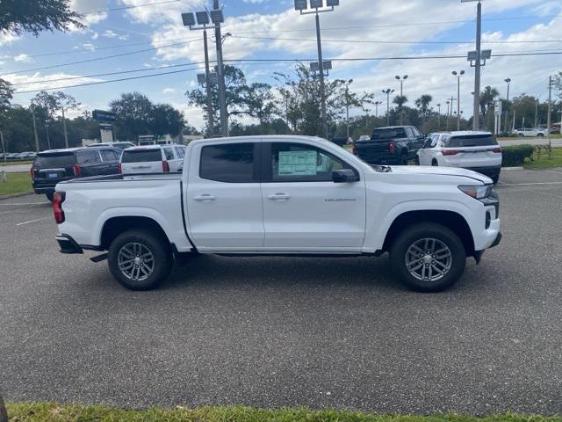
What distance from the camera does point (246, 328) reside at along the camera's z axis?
14.2 ft

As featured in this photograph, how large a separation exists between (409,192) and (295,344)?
2.12 metres

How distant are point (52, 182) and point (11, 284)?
8855 millimetres

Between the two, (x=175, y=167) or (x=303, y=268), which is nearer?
(x=303, y=268)

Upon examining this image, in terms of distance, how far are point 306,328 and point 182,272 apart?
8.76 ft

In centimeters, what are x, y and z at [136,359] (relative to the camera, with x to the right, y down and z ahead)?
(-124, 127, 381)

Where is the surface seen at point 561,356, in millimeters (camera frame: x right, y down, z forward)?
(2230, 1155, 3533)

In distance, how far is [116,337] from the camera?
4.26 m

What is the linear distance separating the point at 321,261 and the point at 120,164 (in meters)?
9.79

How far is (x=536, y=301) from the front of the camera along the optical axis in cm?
464

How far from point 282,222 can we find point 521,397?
2931 millimetres

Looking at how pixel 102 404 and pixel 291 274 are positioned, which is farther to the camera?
pixel 291 274

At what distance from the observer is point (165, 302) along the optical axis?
16.8 feet

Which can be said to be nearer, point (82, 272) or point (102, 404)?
point (102, 404)

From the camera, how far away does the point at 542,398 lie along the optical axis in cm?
300

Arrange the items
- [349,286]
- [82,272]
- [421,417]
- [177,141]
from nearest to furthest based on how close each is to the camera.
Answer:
1. [421,417]
2. [349,286]
3. [82,272]
4. [177,141]

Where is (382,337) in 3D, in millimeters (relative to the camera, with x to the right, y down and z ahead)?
(915, 1137, 4012)

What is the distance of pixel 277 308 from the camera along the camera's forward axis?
4.82 metres

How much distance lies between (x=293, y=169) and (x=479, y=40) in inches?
729

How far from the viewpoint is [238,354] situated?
3.81 m

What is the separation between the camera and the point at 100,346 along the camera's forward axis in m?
4.06

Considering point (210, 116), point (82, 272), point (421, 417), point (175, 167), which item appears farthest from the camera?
point (210, 116)

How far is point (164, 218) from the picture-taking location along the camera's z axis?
536cm
